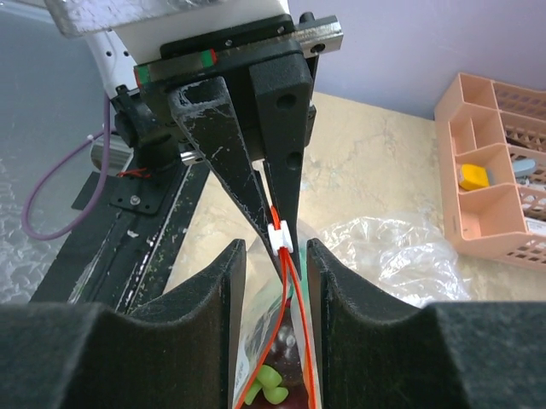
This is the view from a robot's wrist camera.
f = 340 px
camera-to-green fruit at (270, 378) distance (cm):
23.2
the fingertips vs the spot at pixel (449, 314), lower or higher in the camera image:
higher
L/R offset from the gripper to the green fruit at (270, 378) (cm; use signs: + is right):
-0.5
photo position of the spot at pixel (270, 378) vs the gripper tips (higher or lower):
lower
